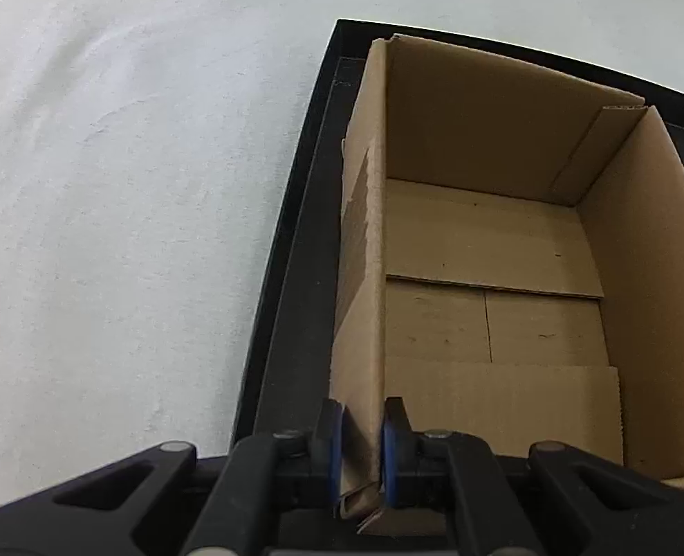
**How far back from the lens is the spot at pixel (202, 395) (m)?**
Approximately 0.239 meters.

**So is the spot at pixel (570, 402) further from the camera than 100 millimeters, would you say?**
Yes.

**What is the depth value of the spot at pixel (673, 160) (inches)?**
Approximately 7.7 inches.

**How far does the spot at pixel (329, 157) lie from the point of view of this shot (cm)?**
Approximately 30.4 centimeters.

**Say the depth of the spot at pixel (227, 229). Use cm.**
Approximately 28.5 centimeters.

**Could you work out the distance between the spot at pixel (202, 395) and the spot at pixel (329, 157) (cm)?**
Approximately 15.7 centimeters.

